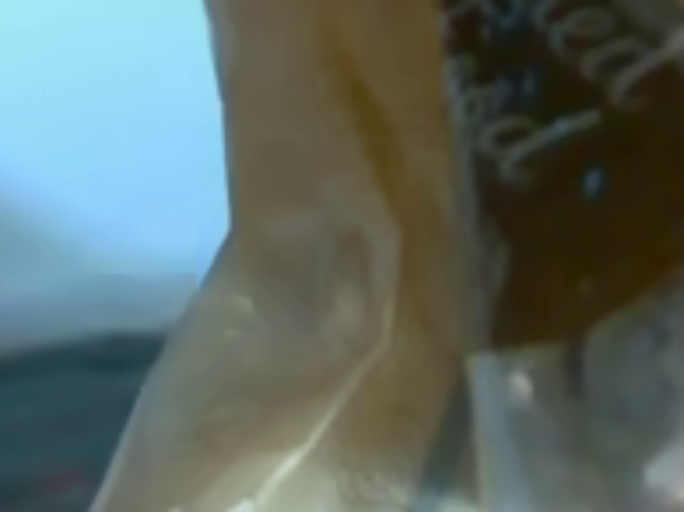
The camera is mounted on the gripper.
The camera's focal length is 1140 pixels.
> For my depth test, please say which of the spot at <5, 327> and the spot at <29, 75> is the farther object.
The spot at <5, 327>
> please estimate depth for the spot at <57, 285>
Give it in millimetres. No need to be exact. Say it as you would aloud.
Six hundred fourteen millimetres
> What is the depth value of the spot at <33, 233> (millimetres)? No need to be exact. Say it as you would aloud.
Five hundred seventy-seven millimetres
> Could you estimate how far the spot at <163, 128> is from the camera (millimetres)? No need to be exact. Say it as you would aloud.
Five hundred eighty-three millimetres
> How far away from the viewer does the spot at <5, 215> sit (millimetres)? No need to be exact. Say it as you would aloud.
Five hundred fifty-five millimetres
